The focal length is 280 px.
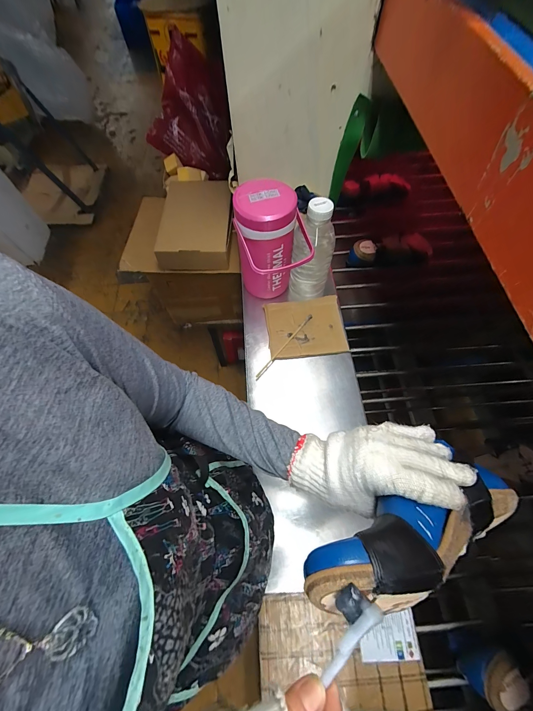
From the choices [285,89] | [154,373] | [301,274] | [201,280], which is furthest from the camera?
[201,280]

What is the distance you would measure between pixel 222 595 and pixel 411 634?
0.333 metres

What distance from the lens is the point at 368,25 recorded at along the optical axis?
18.69 inches

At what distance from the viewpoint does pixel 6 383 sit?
13.8cm

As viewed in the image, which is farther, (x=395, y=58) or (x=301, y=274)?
(x=301, y=274)

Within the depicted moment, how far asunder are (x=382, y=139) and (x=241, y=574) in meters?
0.793

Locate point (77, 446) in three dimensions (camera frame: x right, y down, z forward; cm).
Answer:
(-10.6, 5.0, 15.9)

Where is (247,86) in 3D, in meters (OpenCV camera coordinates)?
(-0.033, -0.478, 0.506)

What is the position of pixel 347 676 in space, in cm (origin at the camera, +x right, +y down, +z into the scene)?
(11.8, 46.8, 41.5)

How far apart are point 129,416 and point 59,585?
9.3cm

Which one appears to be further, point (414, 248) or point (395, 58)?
point (414, 248)

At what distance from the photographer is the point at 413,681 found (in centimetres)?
40.6

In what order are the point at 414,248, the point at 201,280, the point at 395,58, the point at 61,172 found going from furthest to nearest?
the point at 61,172, the point at 201,280, the point at 414,248, the point at 395,58

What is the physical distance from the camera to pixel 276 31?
42.5 cm

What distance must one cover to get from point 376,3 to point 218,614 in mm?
890

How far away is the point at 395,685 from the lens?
1.329 ft

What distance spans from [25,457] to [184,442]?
25.0 centimetres

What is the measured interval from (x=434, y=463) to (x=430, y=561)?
88 mm

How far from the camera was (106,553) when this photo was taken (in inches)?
6.86

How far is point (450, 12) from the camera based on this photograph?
0.305 m

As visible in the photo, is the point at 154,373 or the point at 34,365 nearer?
the point at 34,365

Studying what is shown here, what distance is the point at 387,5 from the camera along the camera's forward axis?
1.491ft

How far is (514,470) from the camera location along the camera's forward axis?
1.690ft
